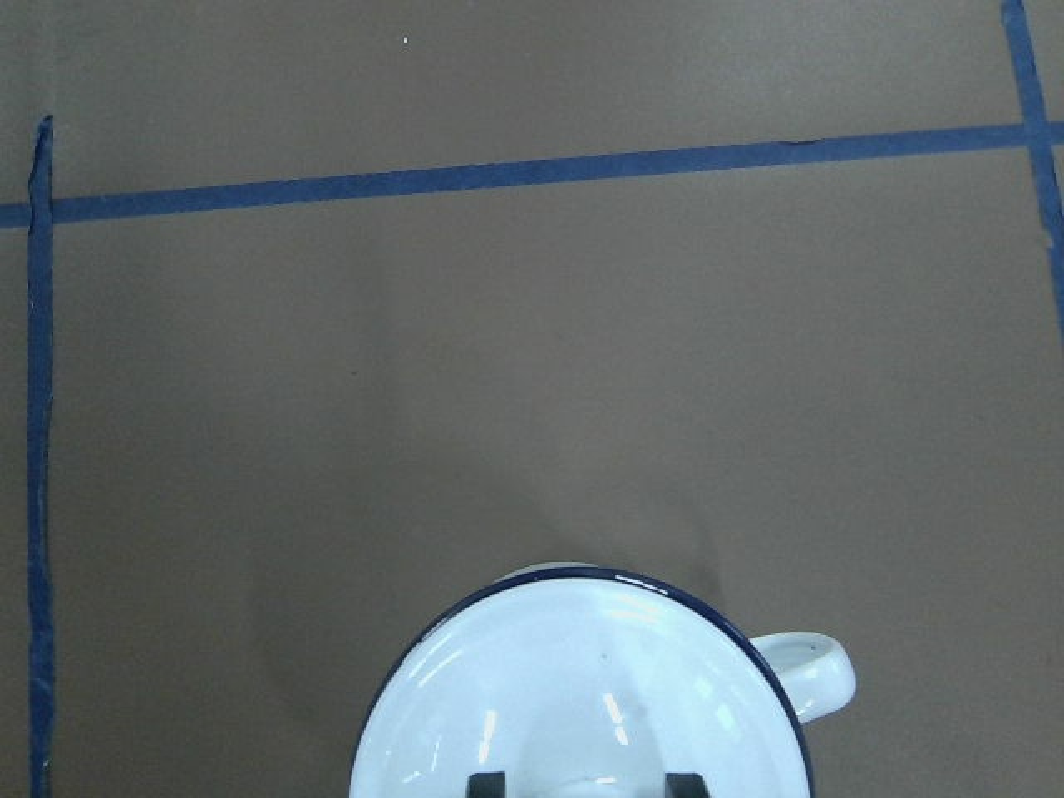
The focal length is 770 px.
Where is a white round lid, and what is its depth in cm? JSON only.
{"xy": [574, 689], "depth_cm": 19.7}
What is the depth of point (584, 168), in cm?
30.5
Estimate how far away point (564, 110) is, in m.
0.308
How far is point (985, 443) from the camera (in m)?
0.293
